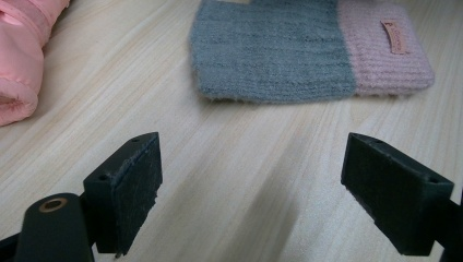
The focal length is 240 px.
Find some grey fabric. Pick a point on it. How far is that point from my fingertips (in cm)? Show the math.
Where the fingertips would meet: pixel (251, 146), depth ≈ 11.4 cm
Grey fabric: pixel (271, 56), depth ≈ 15.1 cm
Forward = object depth - fingertip depth = 15.1 - 11.4 = 3.7 cm
Right of the fingertips ≈ 1.6 cm
Down from the fingertips ≈ -5.5 cm
Distance = sqrt(forward^2 + right^2 + down^2) = sqrt(3.7^2 + 1.6^2 + (-5.5)^2) = 6.8 cm
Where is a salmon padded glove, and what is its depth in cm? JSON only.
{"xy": [27, 15], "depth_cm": 12.4}
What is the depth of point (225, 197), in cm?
12.2
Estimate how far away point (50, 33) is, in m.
0.144
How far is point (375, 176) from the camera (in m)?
0.078
